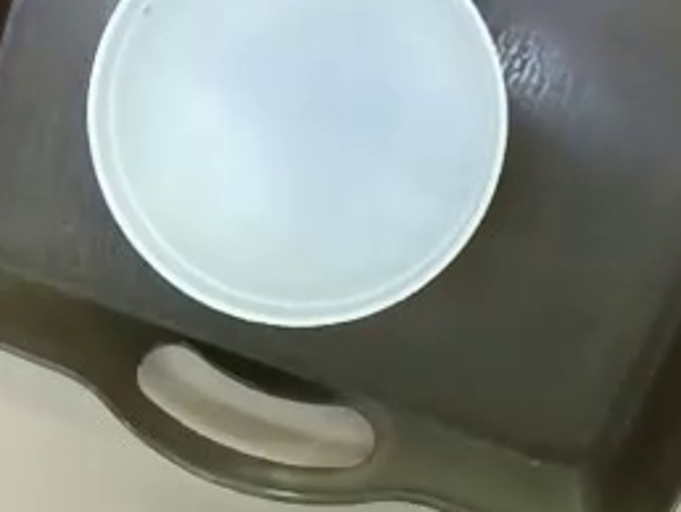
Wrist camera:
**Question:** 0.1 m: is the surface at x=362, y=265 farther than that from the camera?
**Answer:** Yep

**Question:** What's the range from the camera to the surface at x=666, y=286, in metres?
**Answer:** Looks like 0.306 m.

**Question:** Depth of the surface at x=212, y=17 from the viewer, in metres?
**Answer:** 0.276 m from the camera.

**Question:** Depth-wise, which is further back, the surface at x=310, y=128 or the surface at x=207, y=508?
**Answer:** The surface at x=207, y=508.

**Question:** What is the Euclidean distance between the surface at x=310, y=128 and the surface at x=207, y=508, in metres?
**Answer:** Roughly 0.147 m.

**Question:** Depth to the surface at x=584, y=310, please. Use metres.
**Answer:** It's roughly 0.311 m from the lens.

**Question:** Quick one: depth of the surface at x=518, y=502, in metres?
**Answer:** I'd say 0.313 m.

